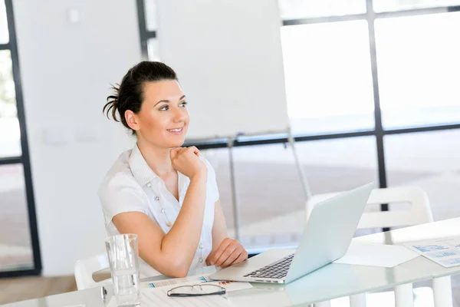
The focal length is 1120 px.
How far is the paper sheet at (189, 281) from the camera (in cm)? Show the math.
Edges: (140, 286), (251, 284)
True size ≈ 27.1 cm
Size in pixels = √((251 − 140)² + (286 − 284)²) = 111 px
Depth = focal length × true size ÷ size in pixels = 1120 × 27.1 ÷ 111 = 273.4 cm
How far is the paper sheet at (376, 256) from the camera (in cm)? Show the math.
Edges: (333, 262), (419, 254)
True size ≈ 21.9 cm
Size in pixels = √((419 − 333)² + (262 − 254)²) = 86 px
Depth = focal length × true size ÷ size in pixels = 1120 × 21.9 ÷ 86 = 285.2 cm
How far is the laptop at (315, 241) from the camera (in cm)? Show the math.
Edges: (227, 280), (373, 182)
True size ≈ 42.7 cm
Size in pixels = √((373 − 227)² + (280 − 182)²) = 176 px
Depth = focal length × true size ÷ size in pixels = 1120 × 42.7 ÷ 176 = 271.7 cm
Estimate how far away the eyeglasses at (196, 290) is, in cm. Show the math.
Edges: (167, 292), (225, 288)
True size ≈ 13.8 cm
Size in pixels = √((225 − 167)² + (292 − 288)²) = 58 px
Depth = focal length × true size ÷ size in pixels = 1120 × 13.8 ÷ 58 = 266.5 cm
